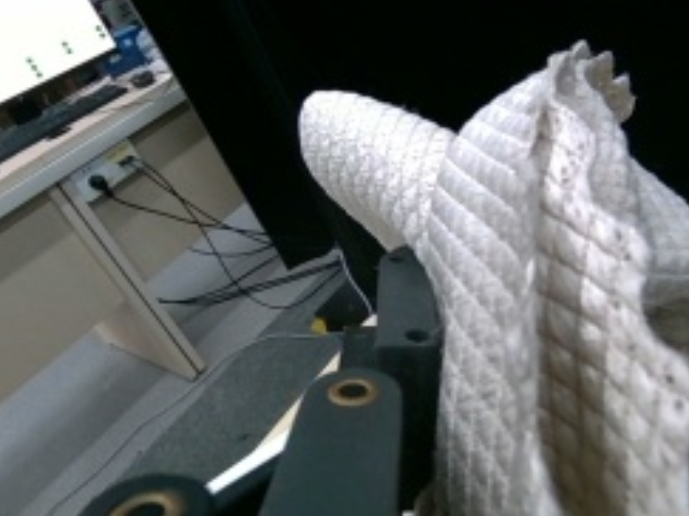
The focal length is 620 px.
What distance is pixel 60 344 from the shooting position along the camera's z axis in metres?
1.614

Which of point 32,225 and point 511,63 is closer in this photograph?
point 511,63

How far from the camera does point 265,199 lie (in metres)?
1.600

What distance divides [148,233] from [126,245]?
2.65 inches

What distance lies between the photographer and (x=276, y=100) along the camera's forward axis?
57.98 inches

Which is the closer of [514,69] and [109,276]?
[514,69]

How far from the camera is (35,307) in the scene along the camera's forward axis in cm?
155.5

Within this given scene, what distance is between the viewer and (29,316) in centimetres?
154.8

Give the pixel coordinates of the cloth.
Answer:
(577, 335)

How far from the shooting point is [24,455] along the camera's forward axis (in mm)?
1947

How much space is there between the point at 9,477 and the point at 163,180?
98.2cm

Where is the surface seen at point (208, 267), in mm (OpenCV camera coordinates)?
(-511, 37, 2425)

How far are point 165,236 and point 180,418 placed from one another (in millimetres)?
504

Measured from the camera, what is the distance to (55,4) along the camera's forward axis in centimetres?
176.7

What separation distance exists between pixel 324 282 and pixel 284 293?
14.6cm

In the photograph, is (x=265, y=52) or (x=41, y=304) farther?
(x=41, y=304)

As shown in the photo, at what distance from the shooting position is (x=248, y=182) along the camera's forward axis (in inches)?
61.41

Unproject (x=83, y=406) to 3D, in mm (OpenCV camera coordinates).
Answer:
(-811, 467, 2030)
